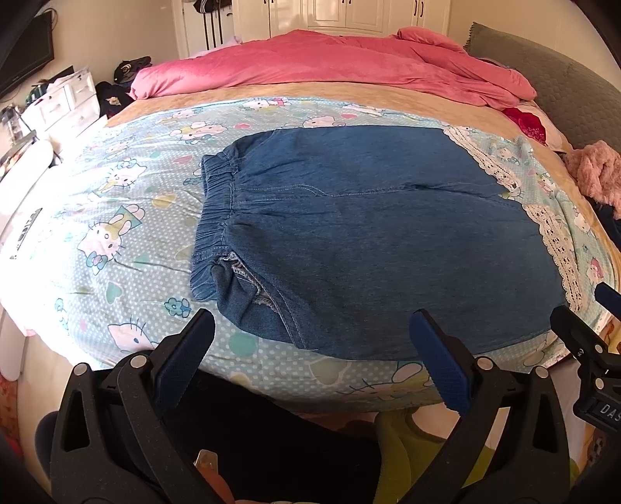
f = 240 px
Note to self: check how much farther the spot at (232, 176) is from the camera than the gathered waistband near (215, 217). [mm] 47
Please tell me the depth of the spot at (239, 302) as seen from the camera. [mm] 169
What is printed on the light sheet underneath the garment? It has white cartoon cats, hearts and small white dots on a pale blue background.
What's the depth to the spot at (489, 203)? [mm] 256
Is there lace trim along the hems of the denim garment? Yes, cream-coloured lace runs along the hems.
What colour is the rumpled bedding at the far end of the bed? Pinkish red
